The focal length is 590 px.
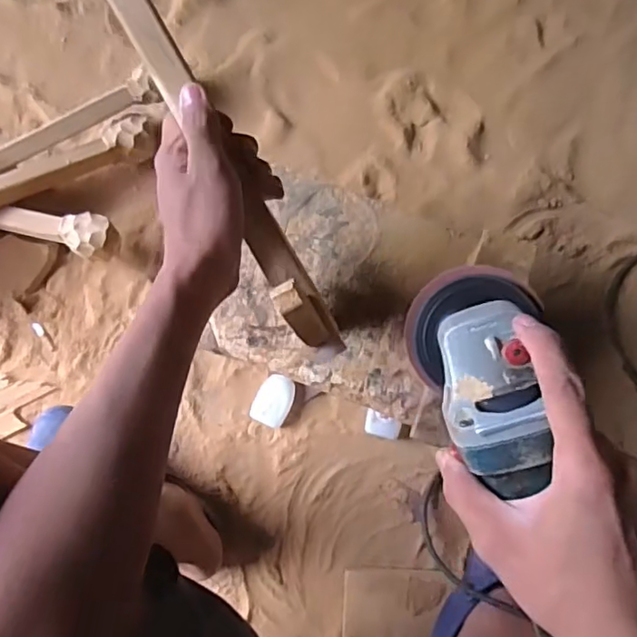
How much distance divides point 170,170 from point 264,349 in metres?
0.25

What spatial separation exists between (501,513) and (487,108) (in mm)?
659

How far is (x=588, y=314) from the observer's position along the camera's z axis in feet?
2.60

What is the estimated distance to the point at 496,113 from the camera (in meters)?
0.82

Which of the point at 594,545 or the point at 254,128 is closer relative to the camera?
the point at 594,545

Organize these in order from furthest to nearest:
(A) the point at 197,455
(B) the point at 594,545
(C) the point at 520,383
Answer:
(A) the point at 197,455
(C) the point at 520,383
(B) the point at 594,545

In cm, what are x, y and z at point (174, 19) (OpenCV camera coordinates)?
(-20.0, -41.6, 82.3)

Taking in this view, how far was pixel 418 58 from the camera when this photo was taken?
832mm

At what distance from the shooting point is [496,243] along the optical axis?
2.052 ft

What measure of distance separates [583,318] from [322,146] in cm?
42.3

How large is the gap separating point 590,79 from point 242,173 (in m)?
0.64

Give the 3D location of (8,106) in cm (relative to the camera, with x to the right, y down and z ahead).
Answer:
(-41.3, -28.3, 78.8)

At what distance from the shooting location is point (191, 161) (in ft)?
1.26

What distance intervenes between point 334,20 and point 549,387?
0.72 metres

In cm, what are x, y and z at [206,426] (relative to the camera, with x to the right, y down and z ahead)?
(-14.1, 13.5, 74.1)

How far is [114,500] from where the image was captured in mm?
321

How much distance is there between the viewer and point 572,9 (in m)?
0.85

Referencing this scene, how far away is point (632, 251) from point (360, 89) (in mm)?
433

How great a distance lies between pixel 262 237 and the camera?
0.41 metres

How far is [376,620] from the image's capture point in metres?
0.69

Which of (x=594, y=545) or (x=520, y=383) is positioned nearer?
(x=594, y=545)

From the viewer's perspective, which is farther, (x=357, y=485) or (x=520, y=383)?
(x=357, y=485)

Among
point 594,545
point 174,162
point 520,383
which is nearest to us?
point 594,545
